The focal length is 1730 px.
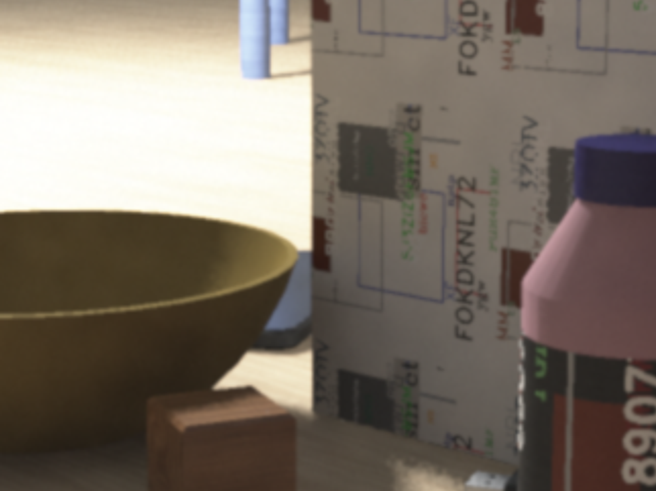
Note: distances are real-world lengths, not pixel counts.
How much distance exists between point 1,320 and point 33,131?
79.5 cm

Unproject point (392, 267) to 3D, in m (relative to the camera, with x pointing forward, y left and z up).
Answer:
(0.548, -0.020, -0.007)

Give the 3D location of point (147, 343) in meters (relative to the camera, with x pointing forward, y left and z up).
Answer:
(0.503, 0.052, -0.028)

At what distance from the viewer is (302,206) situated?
96.2cm

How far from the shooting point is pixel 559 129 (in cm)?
49.7

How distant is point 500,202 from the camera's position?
0.516m

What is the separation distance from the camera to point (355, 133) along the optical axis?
21.64 inches

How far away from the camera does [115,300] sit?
2.087 ft

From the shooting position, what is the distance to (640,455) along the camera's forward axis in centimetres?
39.7

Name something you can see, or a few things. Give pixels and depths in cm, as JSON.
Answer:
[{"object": "bowl", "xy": [31, 357], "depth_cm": 49.3}, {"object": "bottle", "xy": [630, 400], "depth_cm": 39.5}, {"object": "cube", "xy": [223, 461], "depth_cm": 46.6}]

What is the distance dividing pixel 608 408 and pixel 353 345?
17.6 centimetres

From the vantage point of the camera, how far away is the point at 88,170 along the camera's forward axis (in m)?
1.089

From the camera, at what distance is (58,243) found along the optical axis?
0.646 m
